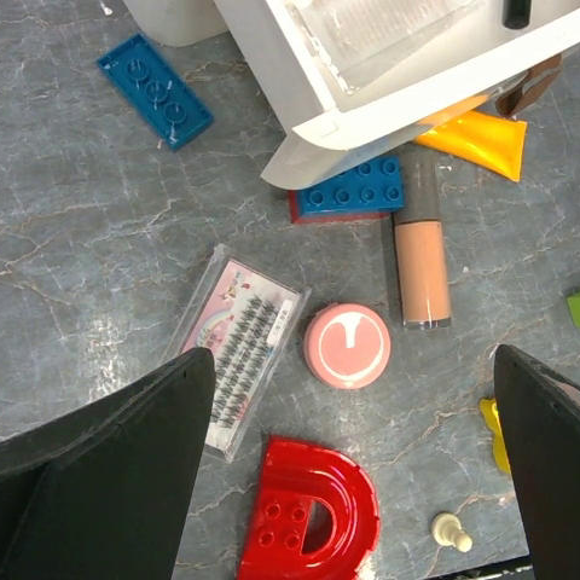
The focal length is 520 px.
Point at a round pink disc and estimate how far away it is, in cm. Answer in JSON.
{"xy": [348, 344], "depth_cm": 33.1}
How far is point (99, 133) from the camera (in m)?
0.31
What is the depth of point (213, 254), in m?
0.32
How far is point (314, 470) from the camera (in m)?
0.32
